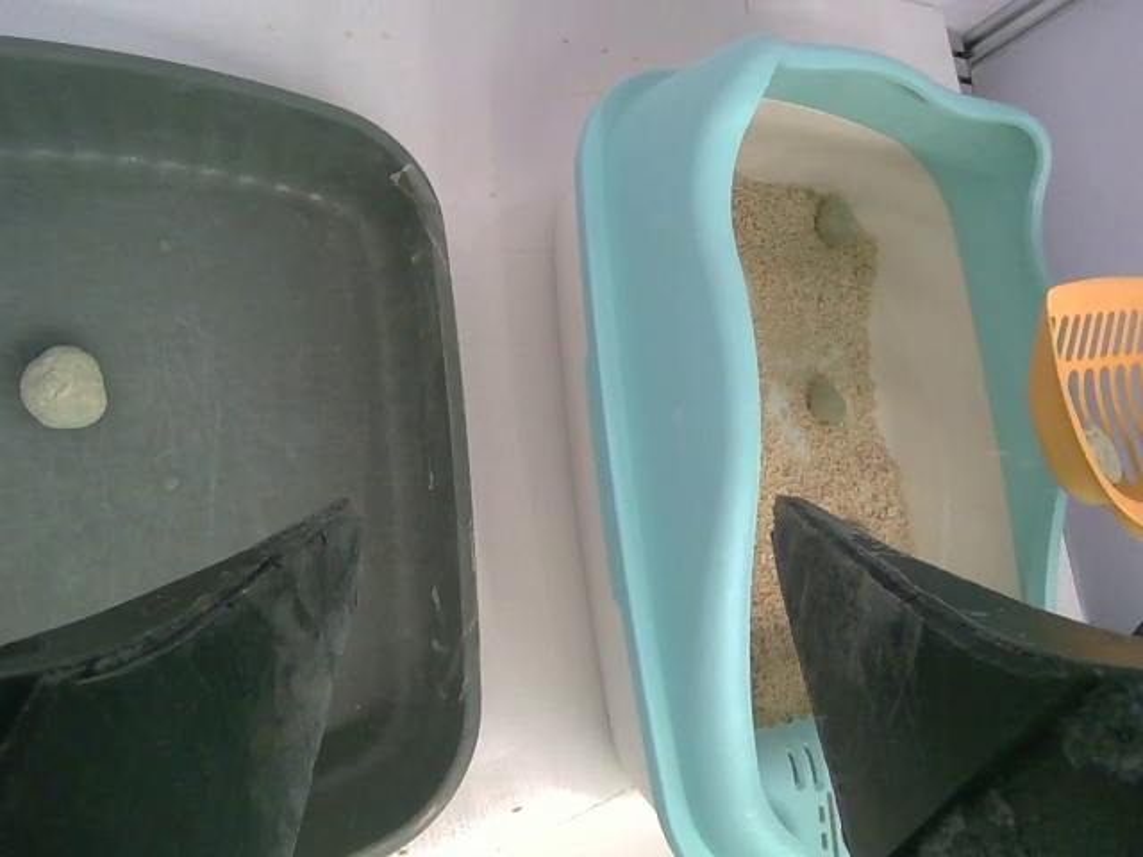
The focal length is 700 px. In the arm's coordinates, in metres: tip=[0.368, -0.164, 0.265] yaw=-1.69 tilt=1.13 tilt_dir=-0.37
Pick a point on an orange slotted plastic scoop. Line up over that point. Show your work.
Orange slotted plastic scoop: pixel (1084, 388)
Going straight down, the gripper lands at: (356, 546)
Offset right in the image ≈ 0.267 m
Offset up in the image ≈ 0.062 m
Image right, in the arm's axes = (cos(yaw), sin(yaw)) = (cos(-1.69), sin(-1.69)) = (-0.119, -0.993)
Image up, in the arm's axes = (-sin(yaw), cos(yaw)) = (0.993, -0.119)
Move = offset right × image right + offset up × image up = 0.267 × (-0.119, -0.993) + 0.062 × (0.993, -0.119) = (0.030, -0.273) m
Goal = tip + move = (0.368, -0.164) + (0.030, -0.273) = (0.398, -0.437) m
Distance to move = √(0.030² + (-0.273)²) = 0.275 m
Lined up already (within 0.02 m)? 0.275 ≥ 0.02, so no
